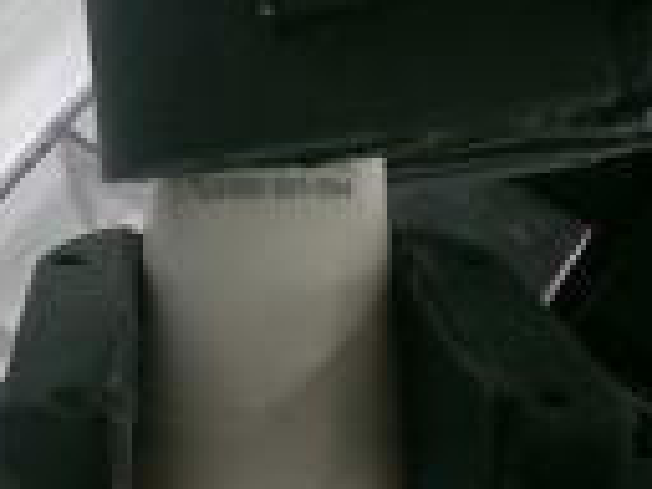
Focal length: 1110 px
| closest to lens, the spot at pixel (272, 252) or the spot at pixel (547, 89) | spot at pixel (547, 89) |
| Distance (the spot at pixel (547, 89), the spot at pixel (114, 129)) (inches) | 1.1 |
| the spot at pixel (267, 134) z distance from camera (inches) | 2.6 |
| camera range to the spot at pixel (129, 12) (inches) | 2.7 |
